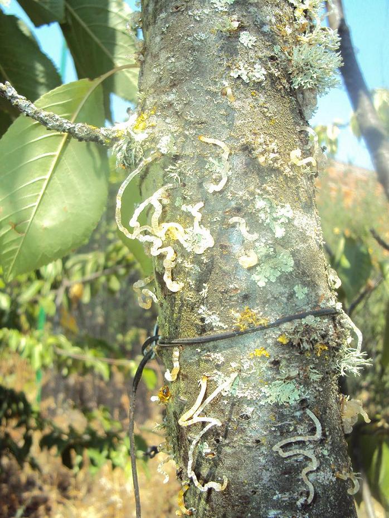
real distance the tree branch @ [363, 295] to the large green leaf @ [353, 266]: 2 inches
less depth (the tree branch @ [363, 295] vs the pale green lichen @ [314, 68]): the pale green lichen
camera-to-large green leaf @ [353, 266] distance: 21 inches
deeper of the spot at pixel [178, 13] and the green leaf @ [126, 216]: the green leaf @ [126, 216]
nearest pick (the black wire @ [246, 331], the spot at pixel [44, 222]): the black wire @ [246, 331]
